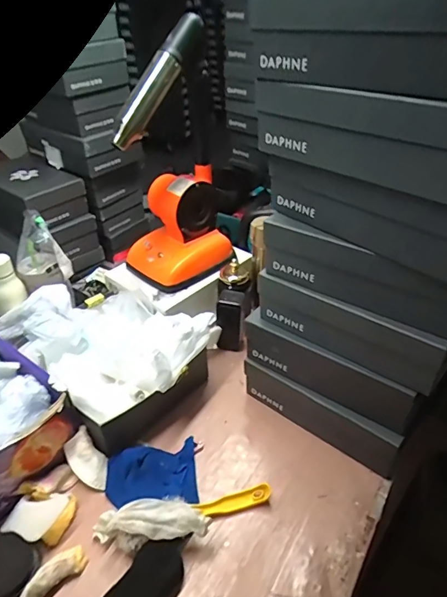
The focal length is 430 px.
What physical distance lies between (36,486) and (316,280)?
53.7 cm

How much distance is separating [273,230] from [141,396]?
1.180ft

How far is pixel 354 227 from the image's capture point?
21.98 inches

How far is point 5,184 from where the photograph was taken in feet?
3.33

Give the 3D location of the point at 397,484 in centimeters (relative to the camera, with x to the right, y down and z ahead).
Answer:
(41.5, 44.3, 103.7)

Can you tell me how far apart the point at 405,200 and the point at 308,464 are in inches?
18.51

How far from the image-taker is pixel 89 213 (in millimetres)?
1098

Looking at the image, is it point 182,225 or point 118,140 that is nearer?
point 118,140

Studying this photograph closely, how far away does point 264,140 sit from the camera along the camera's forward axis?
1.938 feet

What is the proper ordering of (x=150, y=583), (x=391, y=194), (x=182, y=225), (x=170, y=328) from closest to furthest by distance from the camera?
1. (x=391, y=194)
2. (x=150, y=583)
3. (x=170, y=328)
4. (x=182, y=225)

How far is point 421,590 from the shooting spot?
3.303 ft

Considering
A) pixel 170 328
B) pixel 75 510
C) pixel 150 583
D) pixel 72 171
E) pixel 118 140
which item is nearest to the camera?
pixel 150 583

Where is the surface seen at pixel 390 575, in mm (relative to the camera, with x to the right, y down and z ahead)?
(395, 654, 1033)

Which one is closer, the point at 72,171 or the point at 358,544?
the point at 358,544

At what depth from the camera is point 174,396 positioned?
2.708ft

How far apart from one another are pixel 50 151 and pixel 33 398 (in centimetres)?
70.4

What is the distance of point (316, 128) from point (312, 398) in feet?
1.44

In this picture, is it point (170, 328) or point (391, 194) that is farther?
point (170, 328)

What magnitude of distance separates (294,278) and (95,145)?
639 mm

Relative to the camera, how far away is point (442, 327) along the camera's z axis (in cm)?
54.8

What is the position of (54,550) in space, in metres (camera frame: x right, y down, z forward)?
(-0.250, 0.373, 0.641)

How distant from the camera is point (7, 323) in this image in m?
0.87

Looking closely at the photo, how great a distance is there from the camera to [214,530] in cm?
66.2
